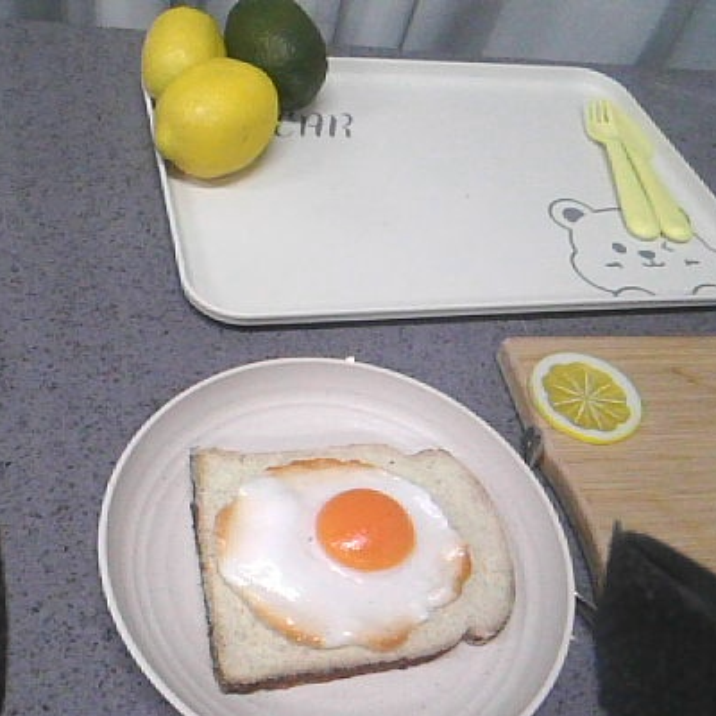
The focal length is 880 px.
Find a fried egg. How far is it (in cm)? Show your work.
Pixel: (339, 550)
Endpoints: (270, 469), (407, 634)
Apparent size = √((407 - 270)² + (634 - 469)²) = 214 px
Physical size ≈ 9.0 cm
Depth = focal length × physical size / apparent size = 880 × 9.0 / 214 = 37.0 cm
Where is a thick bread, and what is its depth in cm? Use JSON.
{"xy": [255, 657], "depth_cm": 33.6}
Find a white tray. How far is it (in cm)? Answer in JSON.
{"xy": [434, 188], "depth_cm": 58.4}
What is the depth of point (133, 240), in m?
0.505
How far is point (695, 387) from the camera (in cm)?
48.0
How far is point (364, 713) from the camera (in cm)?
34.3
